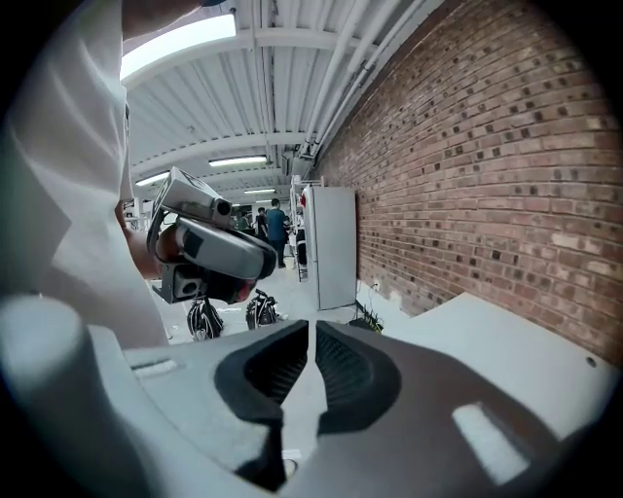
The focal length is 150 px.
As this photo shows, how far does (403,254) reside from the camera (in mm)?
1075

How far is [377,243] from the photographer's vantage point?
1.425 m

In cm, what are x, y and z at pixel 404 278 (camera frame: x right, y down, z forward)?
(74.0, 27.1, 107.4)

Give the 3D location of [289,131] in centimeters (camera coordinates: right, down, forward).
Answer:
(-45.3, -220.2, 243.8)

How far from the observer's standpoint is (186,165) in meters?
2.834

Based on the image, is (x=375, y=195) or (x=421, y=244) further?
(x=375, y=195)

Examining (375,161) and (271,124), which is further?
(271,124)

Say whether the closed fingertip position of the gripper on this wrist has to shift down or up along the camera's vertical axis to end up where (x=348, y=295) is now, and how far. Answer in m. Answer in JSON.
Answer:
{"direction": "down", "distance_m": 0.588}

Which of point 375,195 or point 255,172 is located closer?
point 375,195

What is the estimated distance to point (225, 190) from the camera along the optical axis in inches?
162.63

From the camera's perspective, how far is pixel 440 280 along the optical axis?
0.741m

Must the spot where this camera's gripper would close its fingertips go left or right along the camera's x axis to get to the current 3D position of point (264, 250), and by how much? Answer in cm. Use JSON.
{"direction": "left", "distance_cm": 3.0}

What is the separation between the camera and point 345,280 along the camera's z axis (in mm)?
1774

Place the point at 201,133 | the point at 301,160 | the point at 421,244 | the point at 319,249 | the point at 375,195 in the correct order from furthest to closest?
1. the point at 301,160
2. the point at 201,133
3. the point at 319,249
4. the point at 375,195
5. the point at 421,244

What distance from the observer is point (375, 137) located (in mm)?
1182

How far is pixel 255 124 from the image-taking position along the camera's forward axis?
206.3cm

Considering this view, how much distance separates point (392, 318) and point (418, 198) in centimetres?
103.5

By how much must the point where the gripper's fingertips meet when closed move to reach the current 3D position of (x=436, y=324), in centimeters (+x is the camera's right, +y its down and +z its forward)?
(47.2, 24.5, 31.5)

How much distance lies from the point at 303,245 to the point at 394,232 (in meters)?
1.825

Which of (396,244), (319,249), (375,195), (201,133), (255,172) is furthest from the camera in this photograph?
(255,172)

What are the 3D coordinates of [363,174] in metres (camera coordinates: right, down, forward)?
(0.562, -0.789, 1.510)

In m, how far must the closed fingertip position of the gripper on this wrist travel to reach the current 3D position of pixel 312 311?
1.844

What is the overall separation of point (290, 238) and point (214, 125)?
2640 mm

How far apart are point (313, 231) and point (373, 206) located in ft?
2.218

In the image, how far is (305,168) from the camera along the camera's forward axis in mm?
3632

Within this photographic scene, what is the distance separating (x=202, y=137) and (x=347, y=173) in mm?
2748

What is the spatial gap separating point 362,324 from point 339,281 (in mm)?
562
